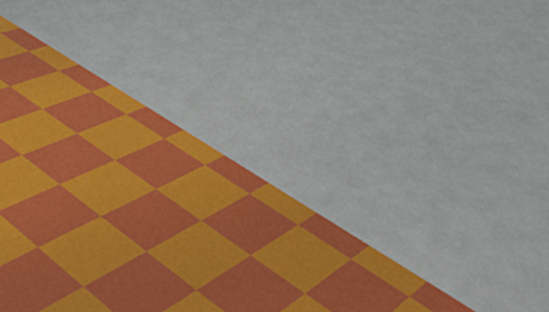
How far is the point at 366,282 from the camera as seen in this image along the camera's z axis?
425mm

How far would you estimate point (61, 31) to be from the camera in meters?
2.513

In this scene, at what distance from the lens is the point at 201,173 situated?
1.629 feet

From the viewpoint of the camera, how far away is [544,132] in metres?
2.273

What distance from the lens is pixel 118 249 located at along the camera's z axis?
1.409 feet

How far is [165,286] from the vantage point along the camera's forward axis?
40.9 cm

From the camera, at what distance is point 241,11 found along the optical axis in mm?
2808
